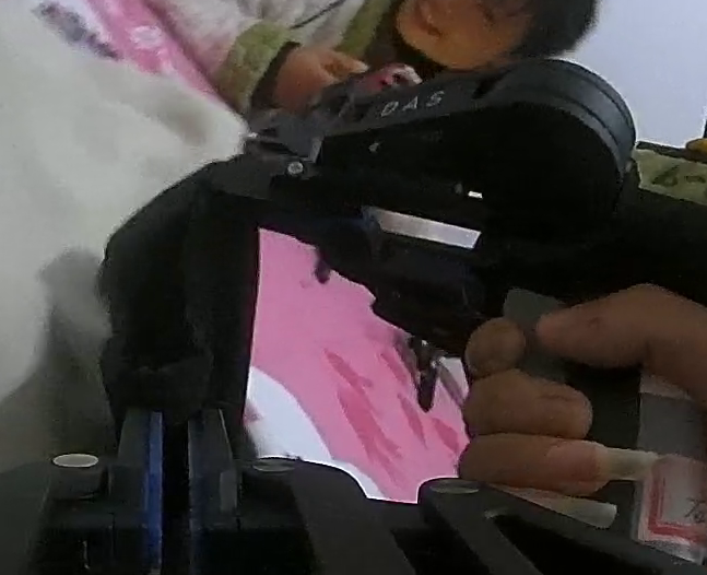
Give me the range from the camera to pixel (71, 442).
18.1 cm or so.
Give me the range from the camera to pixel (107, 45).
62.9 cm or so.
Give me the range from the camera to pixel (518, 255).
24.4 cm or so.
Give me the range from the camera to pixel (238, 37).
89.8 cm or so.
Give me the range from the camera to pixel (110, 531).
9.2 cm or so.
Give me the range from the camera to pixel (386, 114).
22.4 cm or so.
